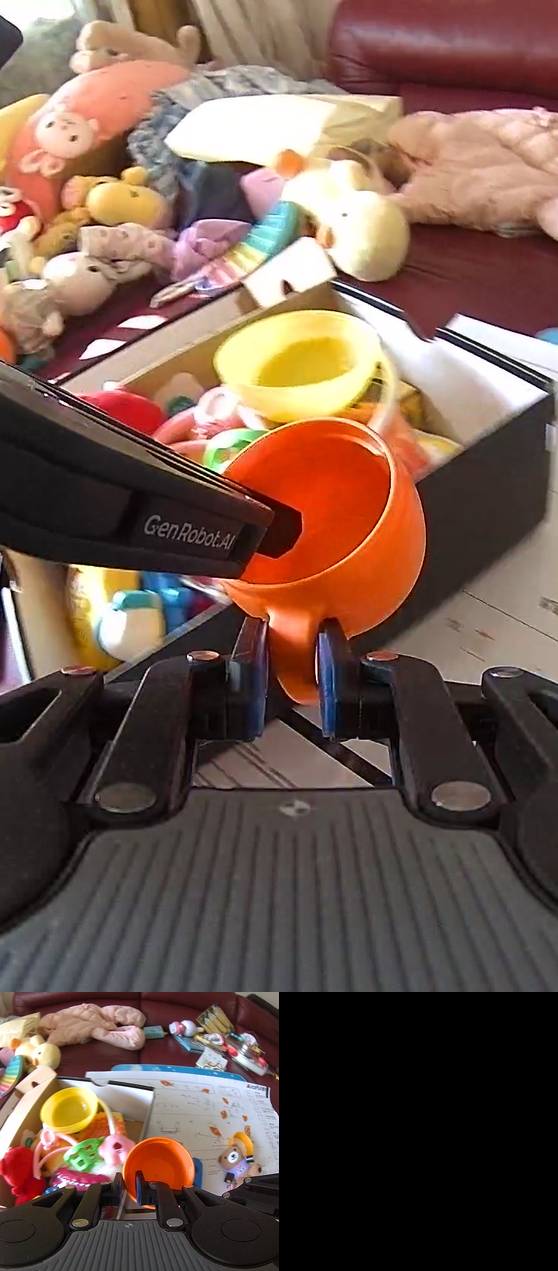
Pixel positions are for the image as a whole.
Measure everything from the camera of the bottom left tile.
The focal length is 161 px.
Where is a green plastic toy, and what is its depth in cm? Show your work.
Position in the image: (84, 1155)
Edges: (80, 1142), (93, 1165)
Apparent size = sqrt((93 - 80)^2 + (1165 - 1142)^2) = 26 px
Real size ≈ 3.8 cm
Depth = focal length * real size / apparent size = 161 * 3.8 / 26 = 23.5 cm
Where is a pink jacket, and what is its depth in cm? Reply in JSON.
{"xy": [97, 1024], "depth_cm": 63.2}
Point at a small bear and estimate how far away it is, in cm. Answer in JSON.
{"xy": [235, 1159], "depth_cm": 31.3}
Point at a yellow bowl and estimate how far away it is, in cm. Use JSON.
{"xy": [68, 1110], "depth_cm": 27.9}
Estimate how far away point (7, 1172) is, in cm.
19.6
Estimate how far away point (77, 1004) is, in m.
0.677
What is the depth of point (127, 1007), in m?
0.692
